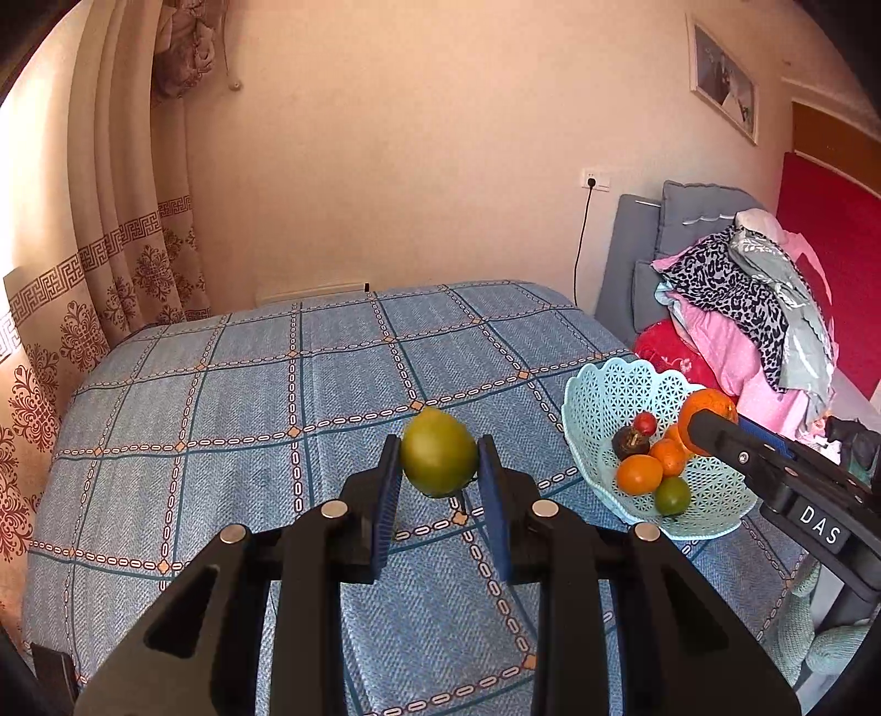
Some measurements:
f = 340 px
compared to the orange at (640,473), the green tomato at (439,451) is more to the left in this shot.
The green tomato at (439,451), compared to the pale blue lattice basket at (604,399), appears on the left side in the image.
In distance from the camera, the orange at (640,473) compared with the green tomato at (439,451) is farther.
Compared with the pale blue lattice basket at (604,399), the green tomato at (439,451) is, in distance from the camera, closer.
